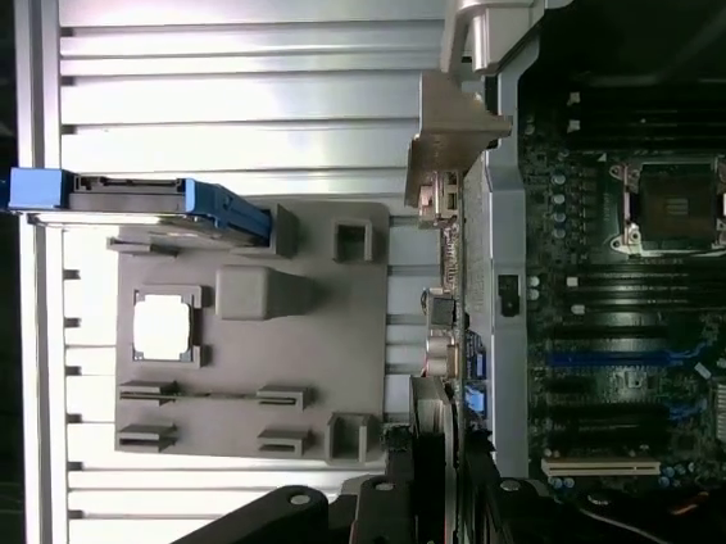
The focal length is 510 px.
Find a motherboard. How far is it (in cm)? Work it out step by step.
Pixel: (674, 199)
Edge pixels: (669, 89), (669, 486)
Size in the image = 486 - 89 = 397 px
Actual size: about 30.4 cm
Depth = focal length * actual size / size in the image = 510 * 30.4 / 397 = 39.1 cm
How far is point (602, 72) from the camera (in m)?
0.370
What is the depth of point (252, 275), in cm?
26.2
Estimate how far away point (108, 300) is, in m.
0.415
